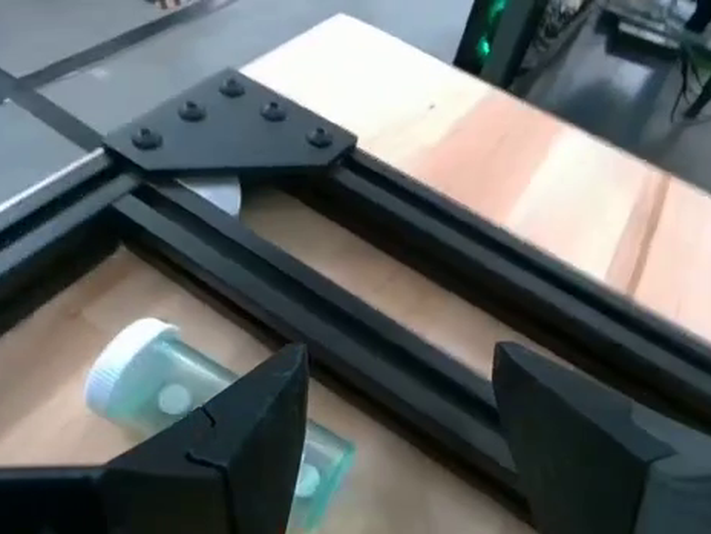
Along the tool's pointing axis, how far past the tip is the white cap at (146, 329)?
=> 13 millimeters.
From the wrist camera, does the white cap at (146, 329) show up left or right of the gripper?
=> Left.
